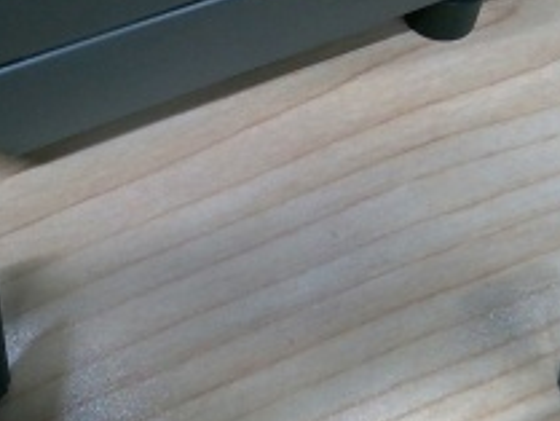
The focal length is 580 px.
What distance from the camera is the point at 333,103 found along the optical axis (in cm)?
16.5

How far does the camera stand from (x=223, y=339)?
128mm

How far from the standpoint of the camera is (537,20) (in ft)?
0.618

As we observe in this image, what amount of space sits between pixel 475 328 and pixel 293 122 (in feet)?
0.229

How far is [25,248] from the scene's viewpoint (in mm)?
135

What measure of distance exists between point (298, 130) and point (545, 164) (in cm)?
6.5

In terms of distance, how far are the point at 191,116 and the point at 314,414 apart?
0.084 meters

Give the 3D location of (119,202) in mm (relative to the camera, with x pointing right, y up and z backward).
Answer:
(-41, 2, -144)

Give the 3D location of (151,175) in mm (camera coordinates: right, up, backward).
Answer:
(-33, 9, -148)

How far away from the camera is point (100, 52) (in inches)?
4.72

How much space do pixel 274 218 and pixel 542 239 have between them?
0.065m

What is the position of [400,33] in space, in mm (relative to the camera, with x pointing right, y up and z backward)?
(35, 53, -181)

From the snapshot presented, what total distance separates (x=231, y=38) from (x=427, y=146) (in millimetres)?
60

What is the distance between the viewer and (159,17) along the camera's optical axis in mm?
121

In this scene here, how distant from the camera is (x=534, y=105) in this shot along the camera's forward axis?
0.558 ft

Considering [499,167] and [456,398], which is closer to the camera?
[456,398]

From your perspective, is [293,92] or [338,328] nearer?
[338,328]

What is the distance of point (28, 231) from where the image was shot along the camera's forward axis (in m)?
0.137

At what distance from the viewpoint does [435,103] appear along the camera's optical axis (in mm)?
168

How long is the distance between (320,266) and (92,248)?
0.055m
